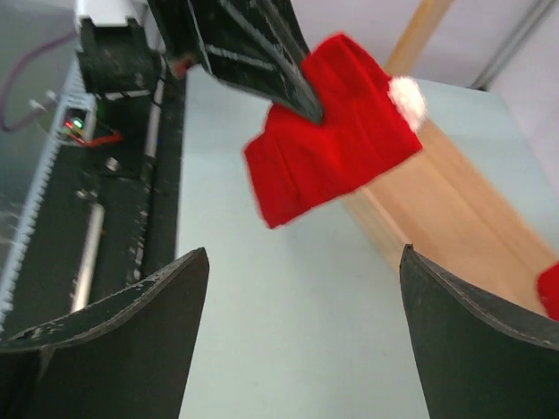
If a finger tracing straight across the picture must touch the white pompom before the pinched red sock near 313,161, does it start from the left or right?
right

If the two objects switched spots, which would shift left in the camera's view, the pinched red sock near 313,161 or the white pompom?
the white pompom

